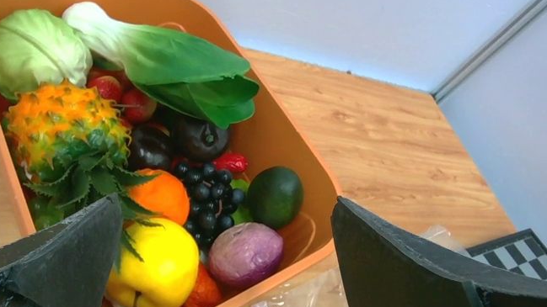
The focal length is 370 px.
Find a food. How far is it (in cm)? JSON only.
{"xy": [246, 249], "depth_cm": 32.8}
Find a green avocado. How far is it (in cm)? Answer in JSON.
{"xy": [274, 195], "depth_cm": 35.7}
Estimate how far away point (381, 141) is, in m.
0.747
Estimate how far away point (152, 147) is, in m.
0.368
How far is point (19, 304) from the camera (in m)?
0.076
